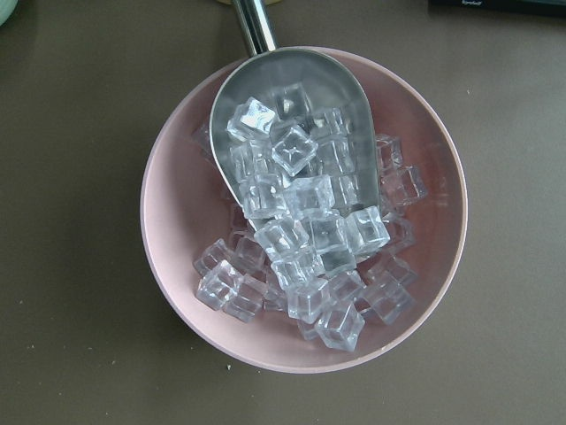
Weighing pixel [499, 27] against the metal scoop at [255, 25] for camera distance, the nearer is the metal scoop at [255, 25].
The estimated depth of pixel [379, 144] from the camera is 0.292 m.
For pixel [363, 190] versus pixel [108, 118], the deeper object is pixel [108, 118].
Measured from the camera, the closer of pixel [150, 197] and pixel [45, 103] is pixel [150, 197].
